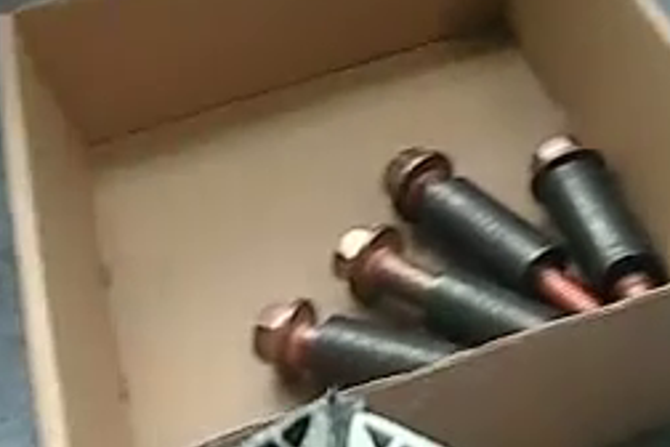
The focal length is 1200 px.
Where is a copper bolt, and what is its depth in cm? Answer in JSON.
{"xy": [285, 323], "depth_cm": 26.9}
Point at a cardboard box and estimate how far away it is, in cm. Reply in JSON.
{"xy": [208, 107], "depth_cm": 35.1}
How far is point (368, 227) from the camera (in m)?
0.31
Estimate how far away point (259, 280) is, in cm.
30.5
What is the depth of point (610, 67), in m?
0.29
